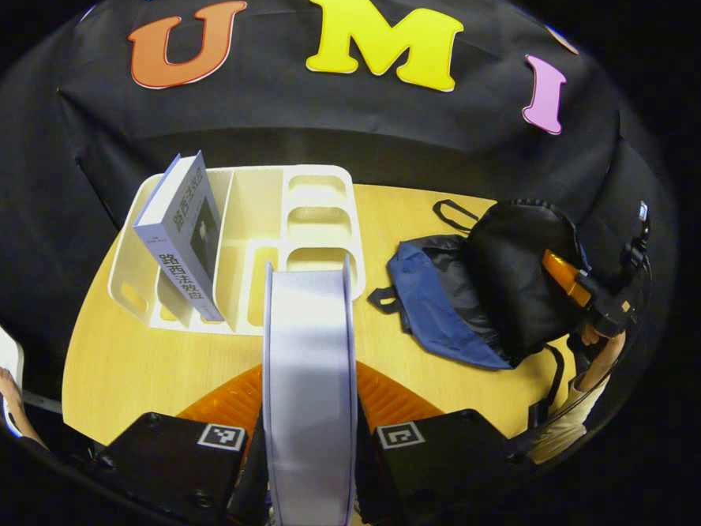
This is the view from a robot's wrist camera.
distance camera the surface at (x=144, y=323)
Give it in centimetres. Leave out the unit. 30.7
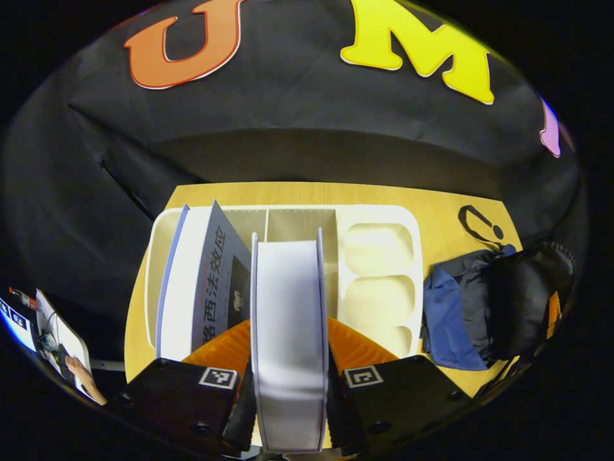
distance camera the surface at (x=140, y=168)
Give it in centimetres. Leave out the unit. 44.3
